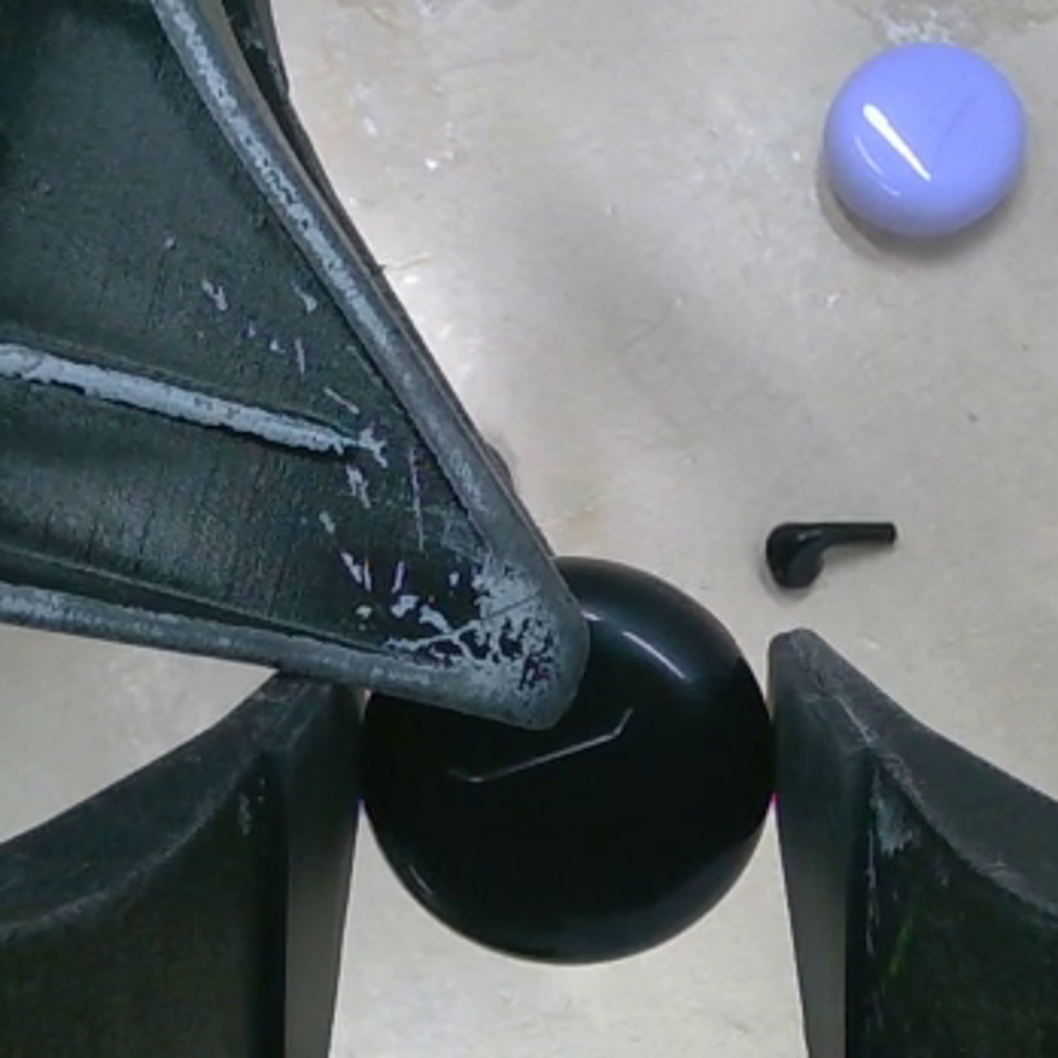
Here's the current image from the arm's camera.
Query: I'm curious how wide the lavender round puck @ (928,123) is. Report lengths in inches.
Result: 1.9 in.
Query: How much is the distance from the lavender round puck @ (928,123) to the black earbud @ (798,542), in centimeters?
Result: 10.8 cm.
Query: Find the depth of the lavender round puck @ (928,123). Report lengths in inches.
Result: 11.5 in.
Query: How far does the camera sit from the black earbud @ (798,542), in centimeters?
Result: 28.9 cm.
